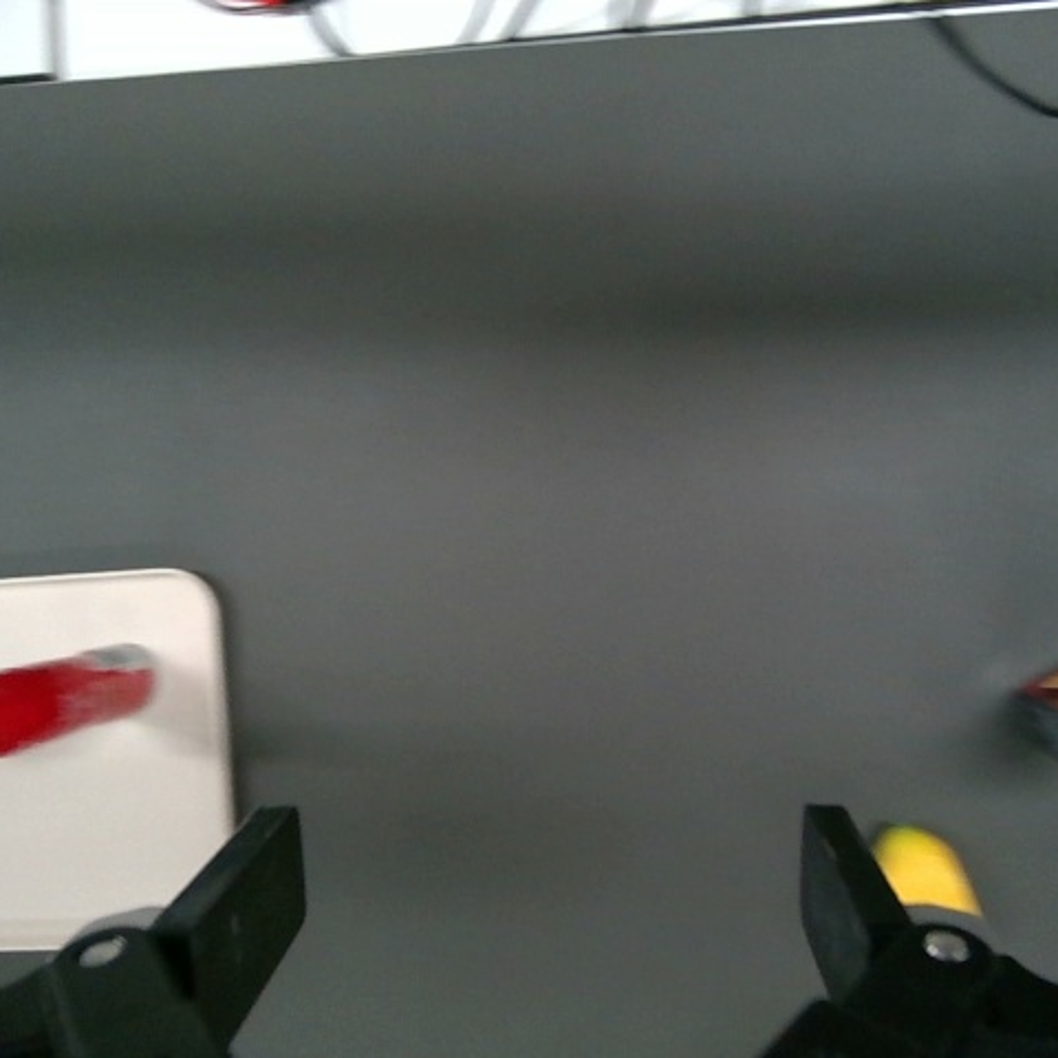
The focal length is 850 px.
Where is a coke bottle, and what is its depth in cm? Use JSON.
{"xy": [16, 710], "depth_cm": 47.9}
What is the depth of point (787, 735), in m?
0.560
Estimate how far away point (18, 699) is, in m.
0.482
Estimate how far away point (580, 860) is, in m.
0.572
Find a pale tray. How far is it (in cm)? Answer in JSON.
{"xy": [78, 838], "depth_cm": 60.7}
